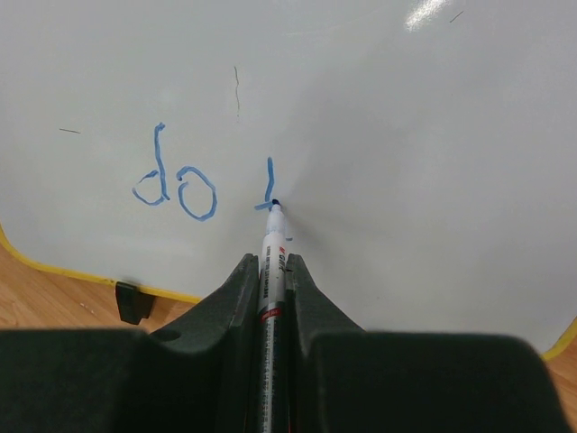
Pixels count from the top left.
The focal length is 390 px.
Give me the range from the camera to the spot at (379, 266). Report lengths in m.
roughly 0.205 m
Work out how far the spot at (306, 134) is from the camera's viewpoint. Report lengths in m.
roughly 0.171 m
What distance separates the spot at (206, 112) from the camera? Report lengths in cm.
roughly 17.4 cm
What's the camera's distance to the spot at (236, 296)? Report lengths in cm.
roughly 10.1 cm
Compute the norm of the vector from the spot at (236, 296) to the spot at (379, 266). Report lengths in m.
roughly 0.121 m
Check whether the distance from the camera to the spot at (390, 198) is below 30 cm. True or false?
true
